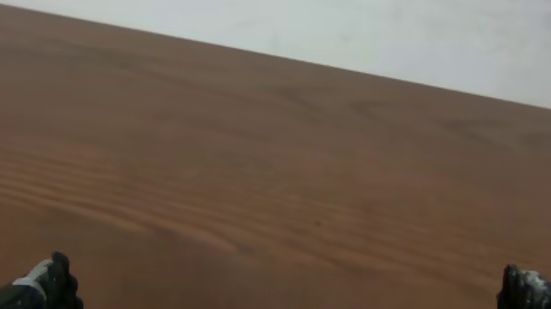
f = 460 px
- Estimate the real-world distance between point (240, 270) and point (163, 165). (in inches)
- roughly 4.9 in
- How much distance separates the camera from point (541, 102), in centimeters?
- 60.5 cm.
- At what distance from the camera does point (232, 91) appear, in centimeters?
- 51.7 cm from the camera.
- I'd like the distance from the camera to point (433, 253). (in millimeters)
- That's 349 mm.
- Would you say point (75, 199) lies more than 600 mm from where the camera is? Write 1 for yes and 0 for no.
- 0
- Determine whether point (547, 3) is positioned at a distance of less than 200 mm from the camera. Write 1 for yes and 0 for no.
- 0
